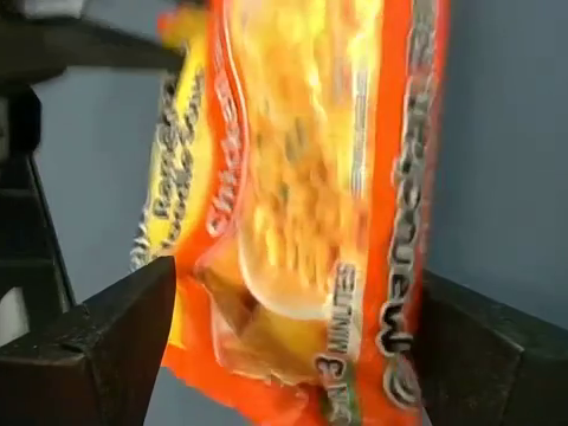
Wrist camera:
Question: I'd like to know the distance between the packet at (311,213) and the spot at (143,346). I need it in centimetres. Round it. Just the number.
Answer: 5

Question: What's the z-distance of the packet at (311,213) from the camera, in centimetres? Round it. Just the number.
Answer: 9

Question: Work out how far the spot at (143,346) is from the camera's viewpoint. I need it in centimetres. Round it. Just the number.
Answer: 8

